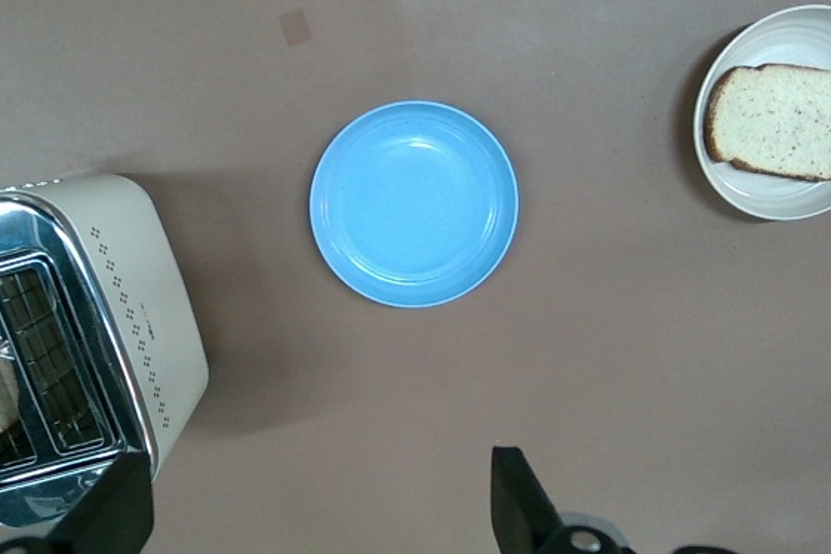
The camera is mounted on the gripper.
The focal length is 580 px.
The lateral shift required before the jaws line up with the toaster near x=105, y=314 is 170 millimeters left.
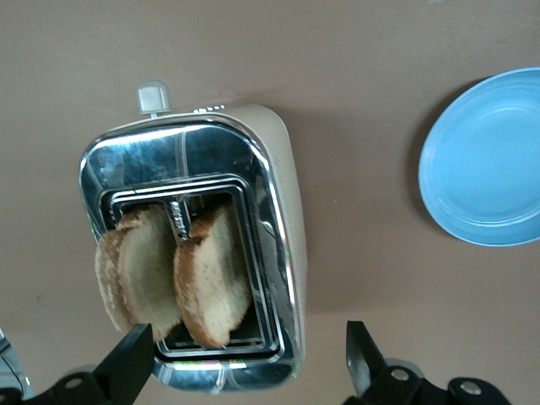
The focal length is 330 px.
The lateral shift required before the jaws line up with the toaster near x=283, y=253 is 18 millimeters right.
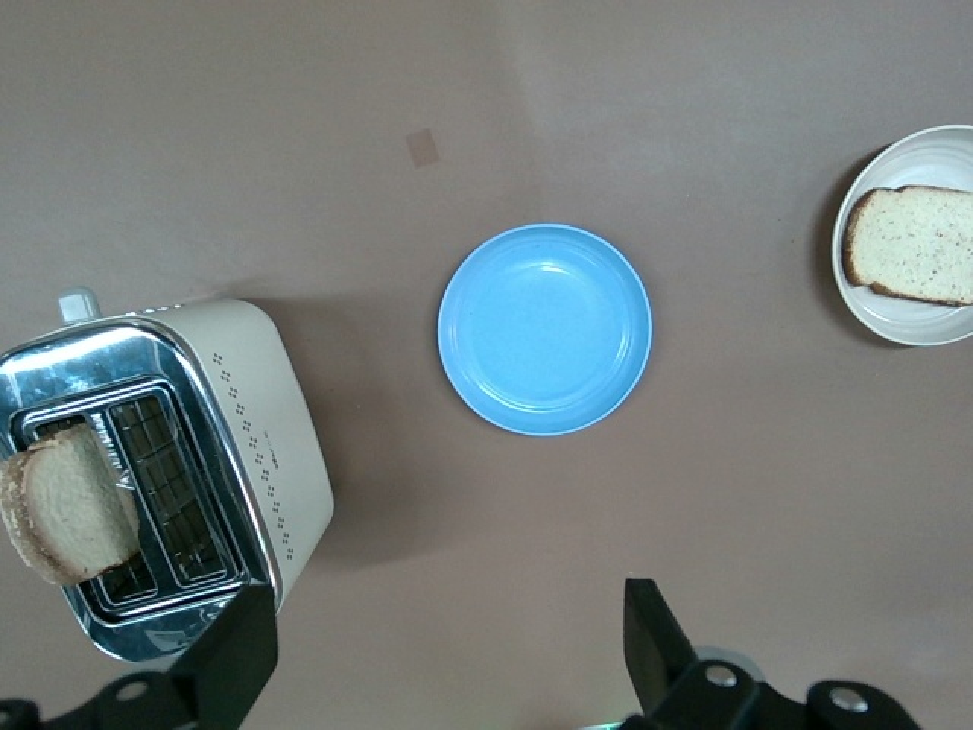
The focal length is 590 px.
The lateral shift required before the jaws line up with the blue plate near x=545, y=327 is 61 millimeters right.
